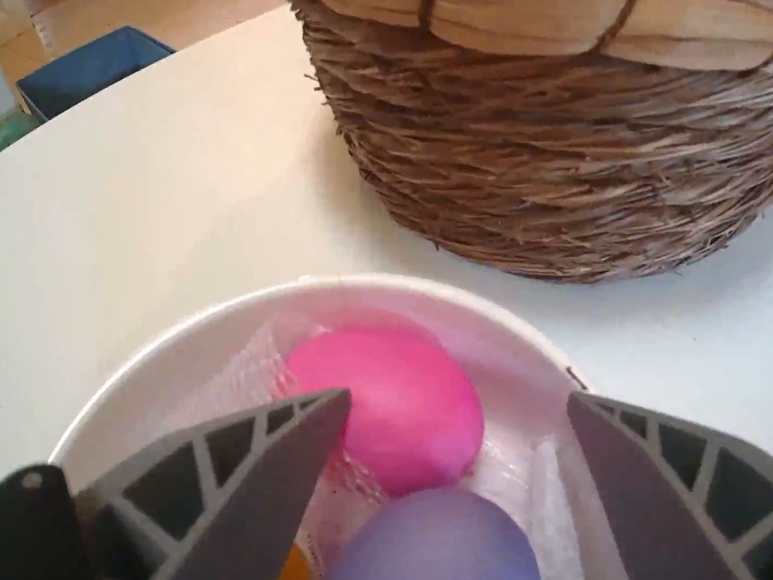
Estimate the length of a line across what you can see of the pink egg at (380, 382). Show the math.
True size: about 4.7 cm
Edge pixels: (336, 331), (462, 475)
Size in the image = sqrt((462 - 336)^2 + (475 - 331)^2) = 191 px
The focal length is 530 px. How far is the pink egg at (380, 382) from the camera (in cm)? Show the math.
Depth = focal length * true size / size in the image = 530 * 4.7 / 191 = 13.0 cm
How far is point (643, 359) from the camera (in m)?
0.19
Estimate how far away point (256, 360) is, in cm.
13.7
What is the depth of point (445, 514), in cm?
10.3
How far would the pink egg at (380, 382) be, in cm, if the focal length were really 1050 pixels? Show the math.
Depth = focal length * true size / size in the image = 1050 * 4.7 / 191 = 25.8 cm
